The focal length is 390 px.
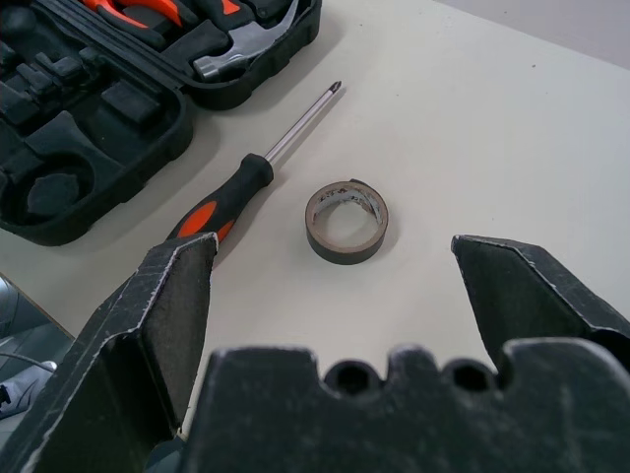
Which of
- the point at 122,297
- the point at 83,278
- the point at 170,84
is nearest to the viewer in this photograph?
the point at 122,297

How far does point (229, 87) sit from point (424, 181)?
0.148 m

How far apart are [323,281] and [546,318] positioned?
0.162 m

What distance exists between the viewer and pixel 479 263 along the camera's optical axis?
0.091m

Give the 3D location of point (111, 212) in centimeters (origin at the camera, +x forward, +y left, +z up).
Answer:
(24.9, 12.7, 1.4)

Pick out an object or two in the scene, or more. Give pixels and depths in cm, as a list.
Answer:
- tape roll (340,251): 21.9 cm

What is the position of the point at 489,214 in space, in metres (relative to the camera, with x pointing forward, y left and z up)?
(0.236, -0.108, 0.012)

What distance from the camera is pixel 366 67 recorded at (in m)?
0.298

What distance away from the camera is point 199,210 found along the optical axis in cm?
22.6

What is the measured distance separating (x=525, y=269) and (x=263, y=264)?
17.3cm

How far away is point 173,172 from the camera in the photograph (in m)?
0.261

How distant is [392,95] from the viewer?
28.4 centimetres

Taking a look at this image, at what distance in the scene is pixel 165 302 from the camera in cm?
6.6

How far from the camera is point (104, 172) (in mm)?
244

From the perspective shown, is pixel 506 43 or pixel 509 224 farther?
pixel 506 43

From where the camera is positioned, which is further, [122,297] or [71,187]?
[71,187]

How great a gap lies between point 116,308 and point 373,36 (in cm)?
31.3

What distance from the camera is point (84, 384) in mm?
52
